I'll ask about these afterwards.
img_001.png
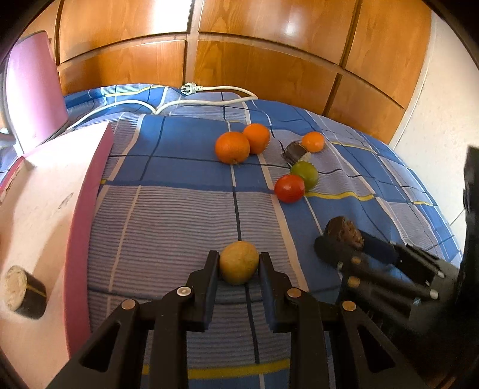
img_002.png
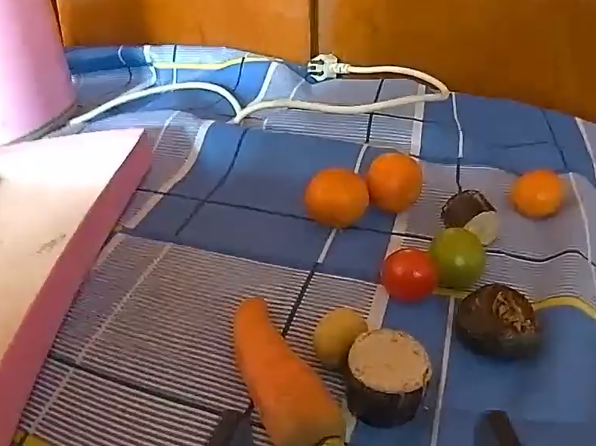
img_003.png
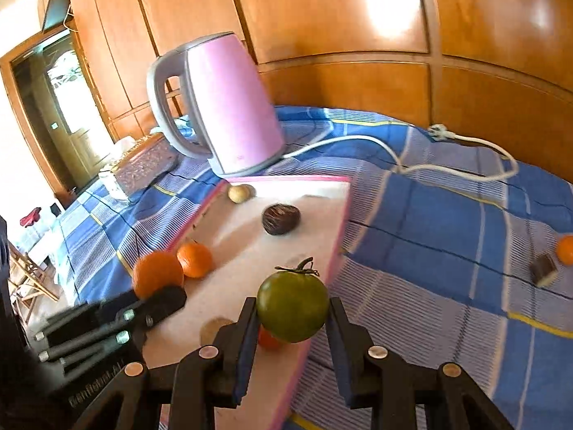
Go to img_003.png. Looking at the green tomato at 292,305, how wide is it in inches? Roughly 1.2 in.
